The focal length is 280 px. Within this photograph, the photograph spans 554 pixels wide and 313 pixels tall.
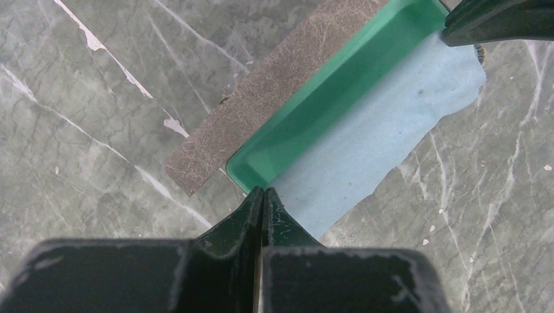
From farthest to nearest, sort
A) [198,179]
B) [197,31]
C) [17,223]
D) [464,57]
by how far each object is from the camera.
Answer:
[17,223] > [197,31] > [464,57] > [198,179]

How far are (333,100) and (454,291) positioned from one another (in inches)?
6.36

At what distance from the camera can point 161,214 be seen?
19.7 centimetres

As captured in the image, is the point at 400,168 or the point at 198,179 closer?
the point at 198,179

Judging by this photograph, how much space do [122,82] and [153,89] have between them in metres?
0.022

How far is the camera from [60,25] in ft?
0.598

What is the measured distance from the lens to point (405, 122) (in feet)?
0.509

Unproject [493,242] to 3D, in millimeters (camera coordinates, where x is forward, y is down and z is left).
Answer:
(194, 58, -151)

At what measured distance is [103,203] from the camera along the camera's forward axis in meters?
0.197

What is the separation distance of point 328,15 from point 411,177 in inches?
5.21

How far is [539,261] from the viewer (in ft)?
0.639

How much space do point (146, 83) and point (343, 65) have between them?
0.427ft

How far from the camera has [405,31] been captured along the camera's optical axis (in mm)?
175

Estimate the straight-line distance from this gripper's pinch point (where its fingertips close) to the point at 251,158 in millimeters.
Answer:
42

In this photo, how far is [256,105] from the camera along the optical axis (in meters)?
0.103

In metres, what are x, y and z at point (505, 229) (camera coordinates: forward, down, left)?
(0.193, 0.050, -0.158)

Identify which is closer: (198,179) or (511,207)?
(198,179)

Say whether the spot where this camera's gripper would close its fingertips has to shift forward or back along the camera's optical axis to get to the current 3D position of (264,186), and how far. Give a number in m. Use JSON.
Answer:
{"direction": "forward", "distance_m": 0.037}

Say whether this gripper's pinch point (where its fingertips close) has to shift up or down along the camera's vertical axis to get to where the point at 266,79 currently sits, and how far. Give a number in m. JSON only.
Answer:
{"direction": "up", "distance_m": 0.046}

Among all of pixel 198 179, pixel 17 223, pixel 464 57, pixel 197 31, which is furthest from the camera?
pixel 17 223

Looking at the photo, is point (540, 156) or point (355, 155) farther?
point (540, 156)

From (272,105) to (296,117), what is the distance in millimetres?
82

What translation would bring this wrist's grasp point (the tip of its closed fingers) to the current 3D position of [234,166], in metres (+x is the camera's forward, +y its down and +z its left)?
(0.028, -0.012, 0.020)

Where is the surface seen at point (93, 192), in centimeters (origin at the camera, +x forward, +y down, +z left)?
(19.7, 2.4, 12.8)

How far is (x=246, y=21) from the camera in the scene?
0.179 metres

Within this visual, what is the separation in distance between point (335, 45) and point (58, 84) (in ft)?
0.620

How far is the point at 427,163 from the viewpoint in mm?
188
